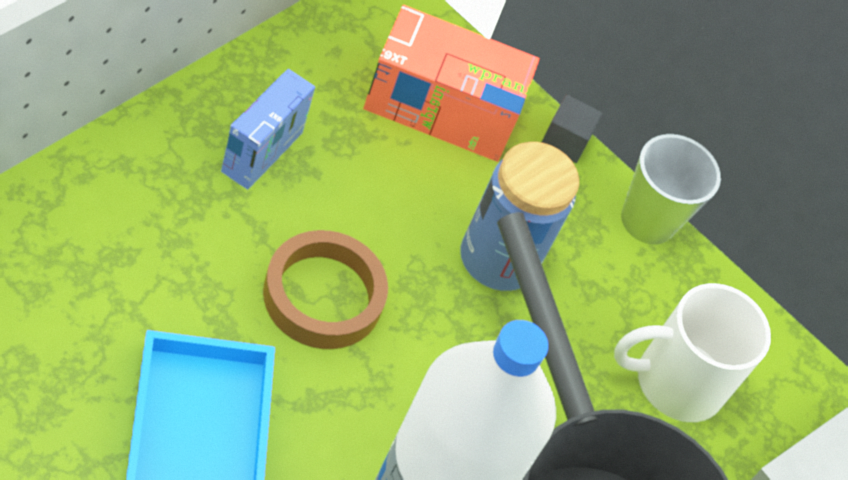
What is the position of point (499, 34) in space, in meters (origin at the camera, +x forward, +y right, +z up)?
(1.971, 0.095, 0.258)

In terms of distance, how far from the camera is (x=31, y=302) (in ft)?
4.016

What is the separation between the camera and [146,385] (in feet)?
3.876

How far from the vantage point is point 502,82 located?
1.366m

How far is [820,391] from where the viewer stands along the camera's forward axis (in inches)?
53.24

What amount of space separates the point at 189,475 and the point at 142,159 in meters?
0.293

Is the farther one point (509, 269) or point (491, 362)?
point (509, 269)

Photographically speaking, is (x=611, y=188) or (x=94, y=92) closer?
(x=94, y=92)

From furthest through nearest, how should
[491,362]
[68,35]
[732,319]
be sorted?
[732,319], [68,35], [491,362]

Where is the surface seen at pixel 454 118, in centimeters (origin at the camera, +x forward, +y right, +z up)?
(137.9, 2.7, 10.7)

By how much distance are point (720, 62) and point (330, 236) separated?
62.5 cm

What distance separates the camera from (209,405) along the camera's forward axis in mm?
1207

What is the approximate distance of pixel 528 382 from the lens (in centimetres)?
95.0

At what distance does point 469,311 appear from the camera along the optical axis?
1314 millimetres

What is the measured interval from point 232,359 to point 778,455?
46.0 centimetres

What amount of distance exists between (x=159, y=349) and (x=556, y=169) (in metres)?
0.343

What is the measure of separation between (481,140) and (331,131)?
0.436 ft

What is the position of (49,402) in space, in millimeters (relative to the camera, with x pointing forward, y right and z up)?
(1181, -282, -122)

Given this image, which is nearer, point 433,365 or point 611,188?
point 433,365

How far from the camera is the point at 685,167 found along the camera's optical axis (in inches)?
54.51

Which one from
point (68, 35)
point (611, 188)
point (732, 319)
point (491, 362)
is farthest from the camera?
point (611, 188)

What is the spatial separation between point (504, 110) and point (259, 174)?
8.56 inches

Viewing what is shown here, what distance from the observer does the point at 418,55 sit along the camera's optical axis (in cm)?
136.0
